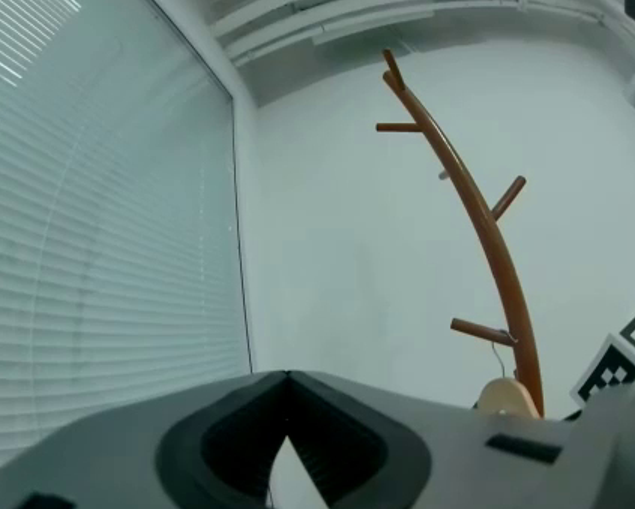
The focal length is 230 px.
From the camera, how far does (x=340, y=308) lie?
80.8 centimetres

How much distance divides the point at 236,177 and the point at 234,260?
32.0 cm

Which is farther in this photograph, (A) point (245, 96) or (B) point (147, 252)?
(A) point (245, 96)

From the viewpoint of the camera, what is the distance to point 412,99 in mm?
362

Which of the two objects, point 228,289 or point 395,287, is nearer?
point 228,289

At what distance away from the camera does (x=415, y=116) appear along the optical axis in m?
0.360

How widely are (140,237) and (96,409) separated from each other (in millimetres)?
313

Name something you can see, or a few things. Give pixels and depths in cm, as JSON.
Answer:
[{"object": "rack", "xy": [493, 256], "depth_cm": 28.1}]

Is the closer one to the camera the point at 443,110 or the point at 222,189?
the point at 222,189

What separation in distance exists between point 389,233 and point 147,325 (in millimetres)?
794

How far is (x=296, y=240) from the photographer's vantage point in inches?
35.89

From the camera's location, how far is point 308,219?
0.922m

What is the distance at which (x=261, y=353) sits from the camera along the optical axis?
0.652 m

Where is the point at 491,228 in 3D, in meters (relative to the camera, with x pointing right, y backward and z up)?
(0.245, -0.285, 0.037)

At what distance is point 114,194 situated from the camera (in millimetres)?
314

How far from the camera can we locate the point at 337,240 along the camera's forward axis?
2.869 ft

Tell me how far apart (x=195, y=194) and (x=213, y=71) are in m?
0.640

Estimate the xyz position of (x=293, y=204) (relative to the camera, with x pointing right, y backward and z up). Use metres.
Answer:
(-0.100, -0.956, 0.213)
